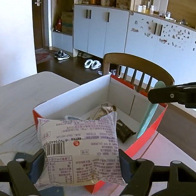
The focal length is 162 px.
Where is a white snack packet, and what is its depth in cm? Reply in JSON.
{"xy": [80, 148], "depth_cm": 12.0}
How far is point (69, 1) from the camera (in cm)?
237.2
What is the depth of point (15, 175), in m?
0.078
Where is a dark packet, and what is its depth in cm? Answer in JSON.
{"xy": [125, 131], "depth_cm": 41.8}
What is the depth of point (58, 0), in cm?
249.0
